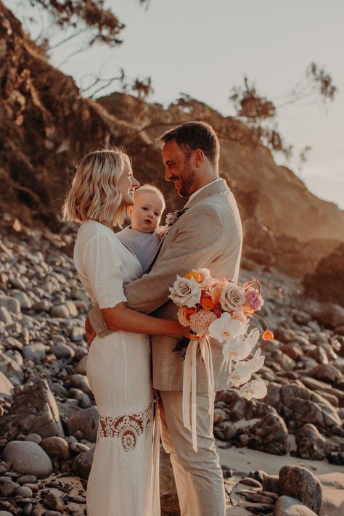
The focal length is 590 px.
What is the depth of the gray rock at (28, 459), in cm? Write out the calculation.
Edge pixels: (4, 460), (50, 460)
True size ≈ 34.7 cm
Apparent size = 50 − 4 = 46 px
Distance from the camera = focal length × true size / apparent size = 590 × 34.7 / 46 = 445.1 cm
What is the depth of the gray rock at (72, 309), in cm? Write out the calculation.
Edge pixels: (68, 300), (75, 316)
True size ≈ 31.7 cm
Apparent size = √((75 − 68)² + (316 − 300)²) = 17 px
Distance from the camera = focal length × true size / apparent size = 590 × 31.7 / 17 = 1100.2 cm
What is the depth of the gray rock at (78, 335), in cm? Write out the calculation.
Edge pixels: (77, 326), (77, 342)
True size ≈ 23.7 cm
Apparent size = 342 − 326 = 16 px
Distance from the camera = focal length × true size / apparent size = 590 × 23.7 / 16 = 873.9 cm
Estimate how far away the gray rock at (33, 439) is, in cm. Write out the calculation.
Edge pixels: (25, 435), (41, 440)
True size ≈ 13.5 cm
Apparent size = √((41 − 25)² + (440 − 435)²) = 17 px
Distance from the camera = focal length × true size / apparent size = 590 × 13.5 / 17 = 468.5 cm
